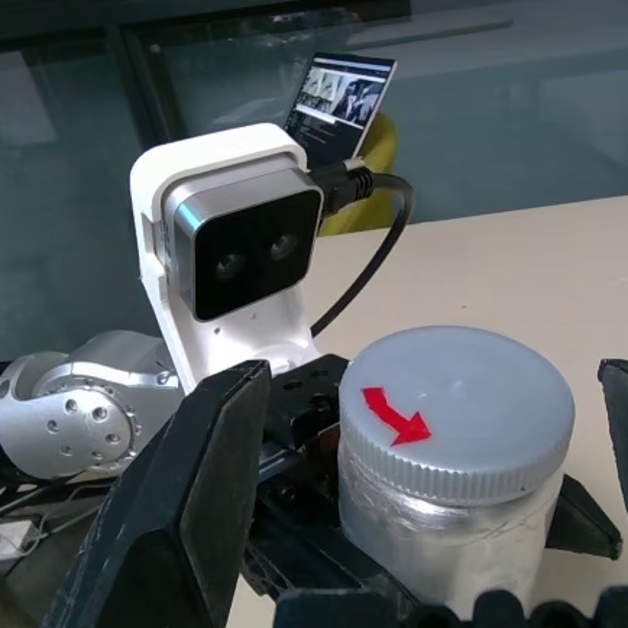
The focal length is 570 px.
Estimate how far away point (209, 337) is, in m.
0.182
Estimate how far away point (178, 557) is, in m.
0.078
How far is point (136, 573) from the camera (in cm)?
7.4
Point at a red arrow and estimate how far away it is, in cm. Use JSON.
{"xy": [413, 430], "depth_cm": 12.0}
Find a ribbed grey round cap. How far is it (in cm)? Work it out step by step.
Pixel: (457, 416)
Endpoints: (340, 416), (573, 416)
Apparent span = 573 − 340 = 233 px
True span ≈ 5.1 cm
Depth = focal length × true span ÷ apparent span = 570 × 5.1 ÷ 233 = 12.5 cm
